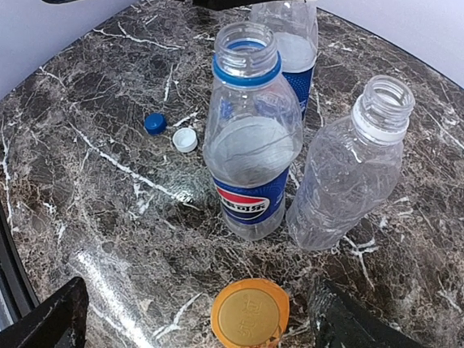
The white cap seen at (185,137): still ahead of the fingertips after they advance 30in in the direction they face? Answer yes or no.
No.

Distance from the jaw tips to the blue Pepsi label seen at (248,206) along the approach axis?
Around 10.0cm to go.

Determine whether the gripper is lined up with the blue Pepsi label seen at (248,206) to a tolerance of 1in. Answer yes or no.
No.

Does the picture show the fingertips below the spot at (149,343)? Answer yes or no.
No.

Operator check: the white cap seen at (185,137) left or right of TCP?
Left, no doubt.

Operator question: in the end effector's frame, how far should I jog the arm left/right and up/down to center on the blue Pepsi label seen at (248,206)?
It's 3.7cm right and 3.2cm down.

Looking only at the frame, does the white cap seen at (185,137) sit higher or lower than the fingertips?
The white cap seen at (185,137) is higher in the frame.

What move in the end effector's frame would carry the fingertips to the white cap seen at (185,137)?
Move the gripper 1.7cm left, 5.1cm down and 27.8cm forward.

